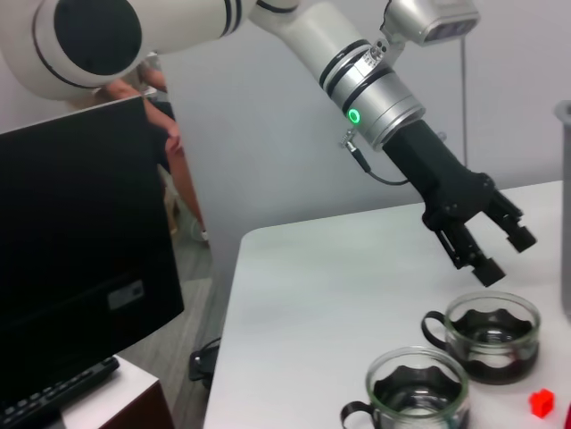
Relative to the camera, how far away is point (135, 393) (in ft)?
2.739

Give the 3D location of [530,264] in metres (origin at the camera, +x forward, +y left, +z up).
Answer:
(0.582, -0.255, -0.050)

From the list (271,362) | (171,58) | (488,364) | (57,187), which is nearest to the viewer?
(488,364)

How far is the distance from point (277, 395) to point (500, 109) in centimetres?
49.7

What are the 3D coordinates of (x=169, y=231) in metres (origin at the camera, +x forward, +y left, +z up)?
(0.755, 0.169, -0.018)

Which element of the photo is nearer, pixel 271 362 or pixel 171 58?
pixel 271 362

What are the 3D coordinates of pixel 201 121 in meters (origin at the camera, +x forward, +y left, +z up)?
(0.768, 0.127, 0.136)

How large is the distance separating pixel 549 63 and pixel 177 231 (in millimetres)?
2122

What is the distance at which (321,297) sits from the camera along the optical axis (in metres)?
0.607

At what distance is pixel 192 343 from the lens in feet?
5.942

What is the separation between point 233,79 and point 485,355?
0.484 m

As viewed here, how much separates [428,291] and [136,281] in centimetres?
39.9

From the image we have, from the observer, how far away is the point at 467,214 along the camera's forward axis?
1.545ft

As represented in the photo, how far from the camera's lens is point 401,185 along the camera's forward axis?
79.8 centimetres

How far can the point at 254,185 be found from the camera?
81.1 cm

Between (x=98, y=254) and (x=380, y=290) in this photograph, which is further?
(x=98, y=254)

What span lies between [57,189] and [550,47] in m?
0.632

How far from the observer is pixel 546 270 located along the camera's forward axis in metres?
0.568

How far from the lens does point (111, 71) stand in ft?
1.302

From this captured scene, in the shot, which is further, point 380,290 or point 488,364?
point 380,290

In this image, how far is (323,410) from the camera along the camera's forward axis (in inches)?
18.11

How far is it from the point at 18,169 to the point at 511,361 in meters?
0.520

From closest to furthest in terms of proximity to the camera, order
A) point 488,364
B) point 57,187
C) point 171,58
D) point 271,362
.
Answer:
point 488,364 < point 271,362 < point 57,187 < point 171,58
